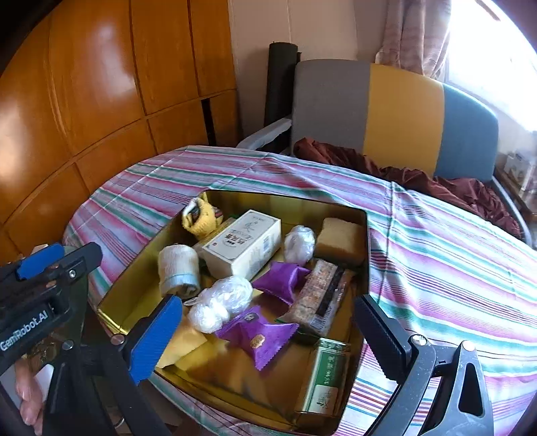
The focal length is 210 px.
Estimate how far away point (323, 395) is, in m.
0.119
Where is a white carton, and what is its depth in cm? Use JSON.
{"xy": [242, 245], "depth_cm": 23.1}
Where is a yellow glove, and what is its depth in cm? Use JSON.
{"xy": [201, 216], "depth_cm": 27.3}
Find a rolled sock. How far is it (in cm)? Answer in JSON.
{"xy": [178, 270], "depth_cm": 21.8}
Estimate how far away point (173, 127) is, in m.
0.840
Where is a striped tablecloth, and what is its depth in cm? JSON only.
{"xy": [436, 255], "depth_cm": 25.3}
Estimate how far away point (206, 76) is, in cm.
88.3
